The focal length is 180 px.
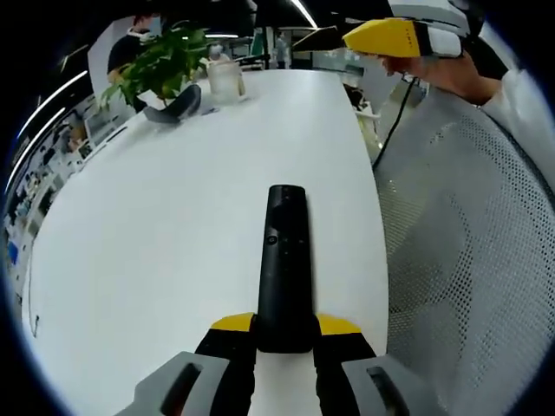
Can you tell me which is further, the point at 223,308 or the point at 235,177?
the point at 235,177

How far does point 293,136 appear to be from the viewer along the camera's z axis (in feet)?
0.94

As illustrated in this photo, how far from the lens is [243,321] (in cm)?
8.8

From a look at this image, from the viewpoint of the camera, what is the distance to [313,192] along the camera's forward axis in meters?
0.20

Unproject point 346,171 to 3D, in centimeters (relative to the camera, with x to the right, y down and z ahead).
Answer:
(7.9, -6.9, 22.8)

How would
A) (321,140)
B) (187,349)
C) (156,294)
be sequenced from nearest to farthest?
1. (187,349)
2. (156,294)
3. (321,140)

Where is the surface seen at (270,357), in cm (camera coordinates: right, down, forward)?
(-1.3, 10.0, 10.9)

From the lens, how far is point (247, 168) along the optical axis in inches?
9.23

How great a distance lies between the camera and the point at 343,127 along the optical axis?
12.36 inches

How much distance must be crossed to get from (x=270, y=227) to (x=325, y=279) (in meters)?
0.06

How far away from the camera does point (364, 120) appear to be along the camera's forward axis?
881 mm

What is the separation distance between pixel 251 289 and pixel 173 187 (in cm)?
18.3

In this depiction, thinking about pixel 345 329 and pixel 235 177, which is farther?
pixel 235 177

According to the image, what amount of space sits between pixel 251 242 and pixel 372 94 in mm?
1269

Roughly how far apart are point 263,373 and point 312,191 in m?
0.19

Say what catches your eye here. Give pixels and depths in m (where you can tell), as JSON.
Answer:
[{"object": "potted plant", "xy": [160, 63]}, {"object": "black remote control", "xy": [284, 269], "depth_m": 0.122}, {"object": "white table", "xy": [156, 243], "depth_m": 0.167}]

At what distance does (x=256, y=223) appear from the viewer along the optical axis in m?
0.18

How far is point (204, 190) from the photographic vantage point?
0.21 m
